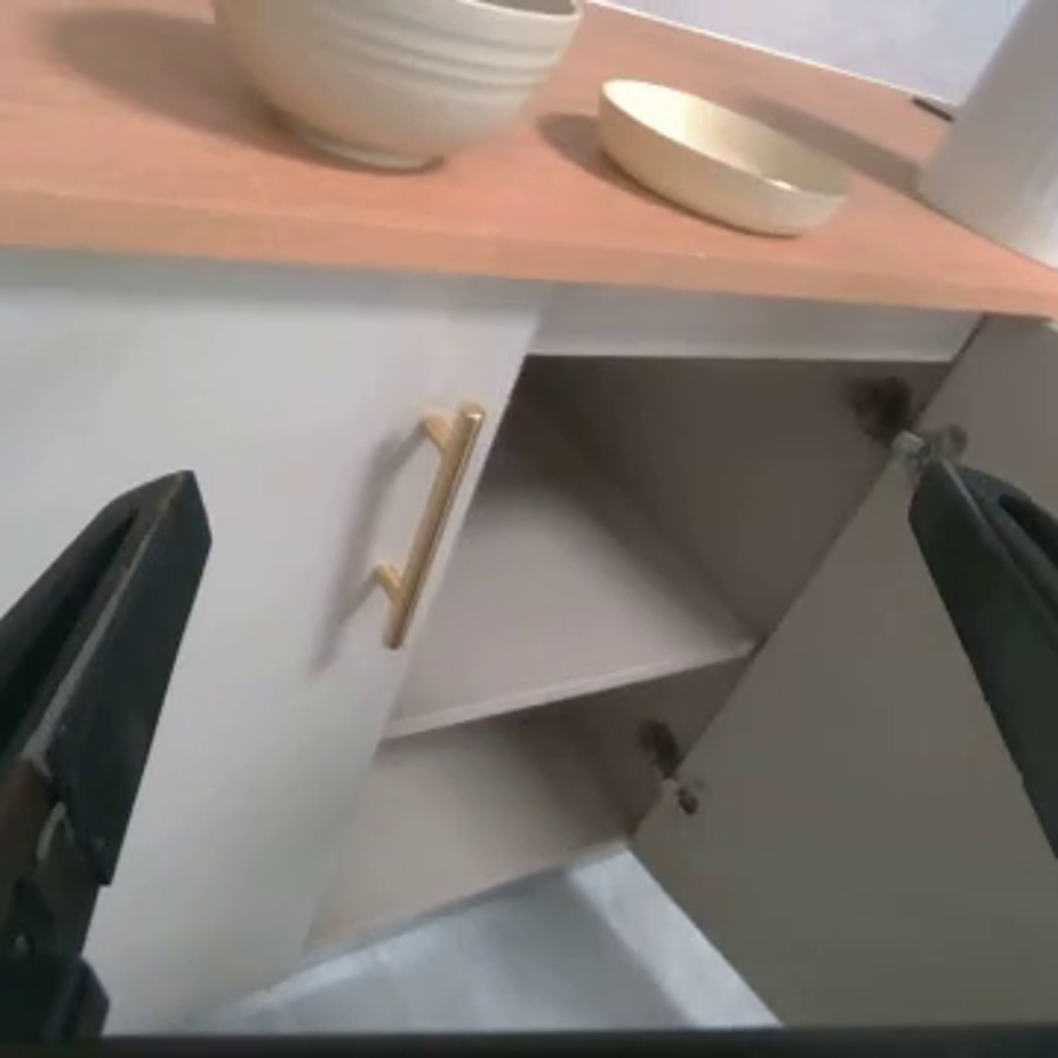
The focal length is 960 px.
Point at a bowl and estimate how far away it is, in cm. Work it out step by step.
Location: (747, 177)
Edges: (601, 116), (836, 209)
Size in pixels = sqrt((836 - 601)**2 + (209 - 116)**2) = 253 px
Actual size ~ 11.8 cm
Distance = focal length * actual size / size in pixels = 960 * 11.8 / 253 = 44.8 cm
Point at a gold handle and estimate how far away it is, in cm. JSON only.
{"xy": [454, 430], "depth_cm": 40.9}
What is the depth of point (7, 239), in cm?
26.6
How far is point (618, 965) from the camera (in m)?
1.03
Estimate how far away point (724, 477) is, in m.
0.86
